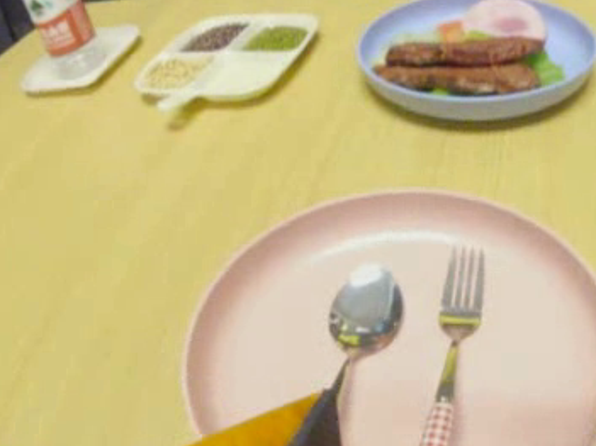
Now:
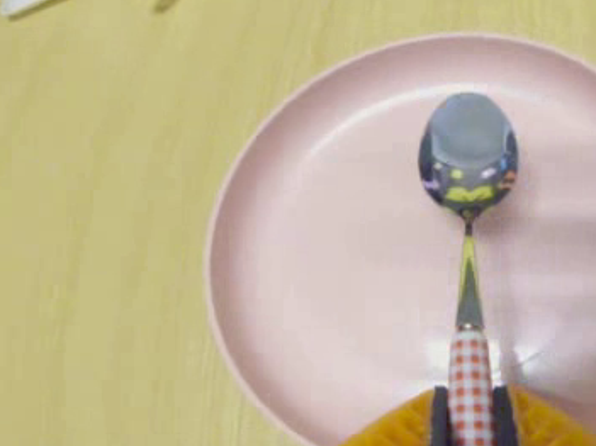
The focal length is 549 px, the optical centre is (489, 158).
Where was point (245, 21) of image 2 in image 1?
[250, 154]
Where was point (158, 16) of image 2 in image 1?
[171, 132]
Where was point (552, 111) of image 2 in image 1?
[508, 261]
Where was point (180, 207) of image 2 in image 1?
[165, 298]
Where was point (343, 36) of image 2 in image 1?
[335, 182]
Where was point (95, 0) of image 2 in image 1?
[114, 102]
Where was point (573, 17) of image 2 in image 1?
[532, 190]
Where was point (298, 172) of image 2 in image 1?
[280, 286]
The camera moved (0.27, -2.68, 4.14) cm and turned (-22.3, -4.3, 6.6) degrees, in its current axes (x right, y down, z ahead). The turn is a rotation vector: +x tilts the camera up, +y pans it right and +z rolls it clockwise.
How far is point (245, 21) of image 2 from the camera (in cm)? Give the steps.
In image 1: (250, 154)
Lens distortion: too large to triangulate
Depth ≈ 31.3 cm
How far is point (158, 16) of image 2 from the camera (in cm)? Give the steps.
In image 1: (171, 132)
Lens distortion: too large to triangulate
Depth ≈ 33.1 cm
